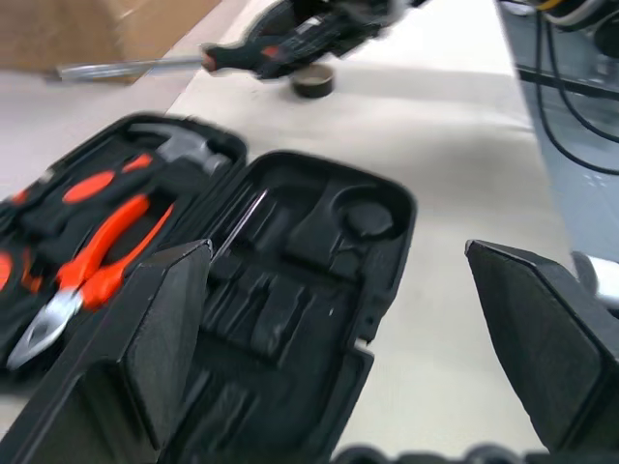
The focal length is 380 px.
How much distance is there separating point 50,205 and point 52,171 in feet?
0.130

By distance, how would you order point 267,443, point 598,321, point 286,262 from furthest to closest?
point 286,262
point 267,443
point 598,321

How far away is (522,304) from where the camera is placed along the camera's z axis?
0.078m

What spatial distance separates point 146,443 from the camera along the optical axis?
6.8 centimetres

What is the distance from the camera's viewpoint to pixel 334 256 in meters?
0.261

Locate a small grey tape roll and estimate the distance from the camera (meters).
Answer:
(314, 82), 0.409 meters

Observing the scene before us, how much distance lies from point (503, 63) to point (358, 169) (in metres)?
0.300

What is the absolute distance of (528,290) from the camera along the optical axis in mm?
76

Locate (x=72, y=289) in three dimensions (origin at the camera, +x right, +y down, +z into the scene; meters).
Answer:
(-0.148, 0.035, 0.235)

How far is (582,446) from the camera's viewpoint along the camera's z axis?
62 mm

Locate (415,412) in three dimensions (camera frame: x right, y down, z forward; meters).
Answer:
(0.060, 0.102, 0.214)

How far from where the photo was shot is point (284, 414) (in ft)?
0.661

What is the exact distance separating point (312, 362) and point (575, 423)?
166mm

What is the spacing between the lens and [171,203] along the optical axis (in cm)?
29.4

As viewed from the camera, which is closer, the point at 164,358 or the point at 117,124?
the point at 164,358

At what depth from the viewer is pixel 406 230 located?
269mm

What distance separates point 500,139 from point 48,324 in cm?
39.8

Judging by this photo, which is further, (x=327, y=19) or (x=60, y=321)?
(x=327, y=19)
